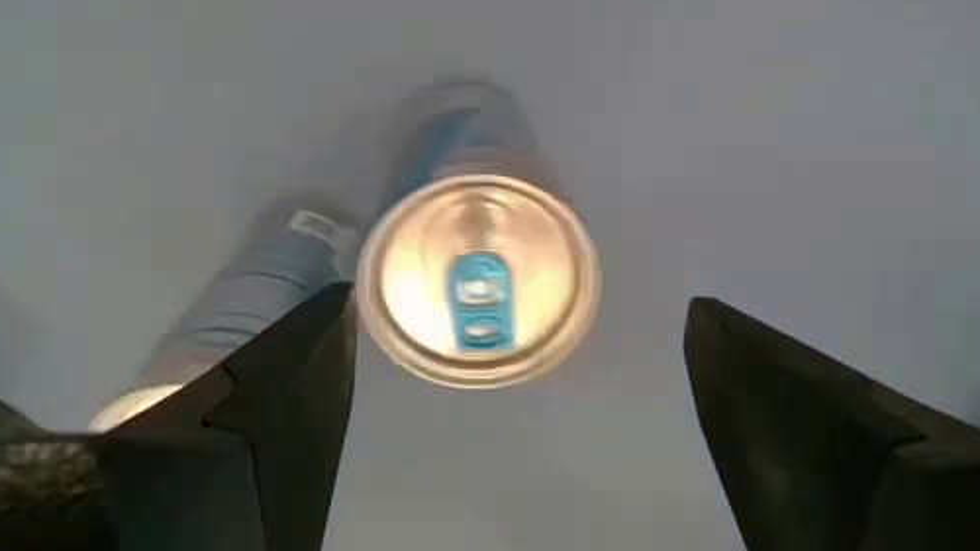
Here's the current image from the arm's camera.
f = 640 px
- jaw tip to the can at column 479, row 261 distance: 0.04m
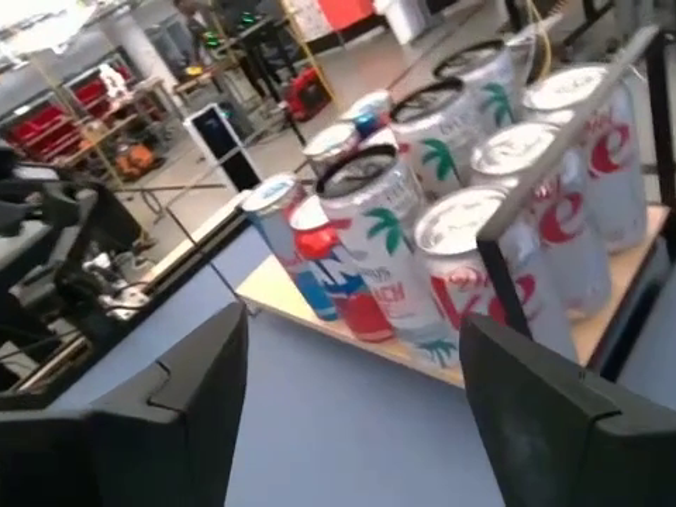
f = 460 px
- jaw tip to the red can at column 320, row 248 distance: 0.21m
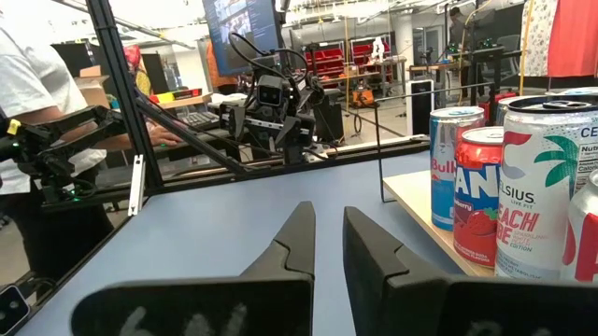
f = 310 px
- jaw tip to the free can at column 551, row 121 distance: 0.16m
